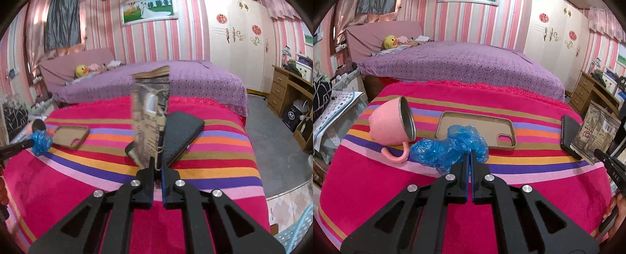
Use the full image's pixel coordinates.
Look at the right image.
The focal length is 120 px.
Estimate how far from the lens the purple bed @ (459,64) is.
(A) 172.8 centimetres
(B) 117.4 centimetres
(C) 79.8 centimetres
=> (C)
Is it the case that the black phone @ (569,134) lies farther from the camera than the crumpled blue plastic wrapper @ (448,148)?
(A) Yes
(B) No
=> (A)
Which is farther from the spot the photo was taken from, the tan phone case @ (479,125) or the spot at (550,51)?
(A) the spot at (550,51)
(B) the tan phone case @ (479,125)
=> (A)
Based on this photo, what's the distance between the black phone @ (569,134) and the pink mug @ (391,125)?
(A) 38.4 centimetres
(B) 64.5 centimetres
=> (A)
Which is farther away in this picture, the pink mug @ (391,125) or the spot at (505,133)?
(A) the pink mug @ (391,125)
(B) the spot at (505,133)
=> (B)
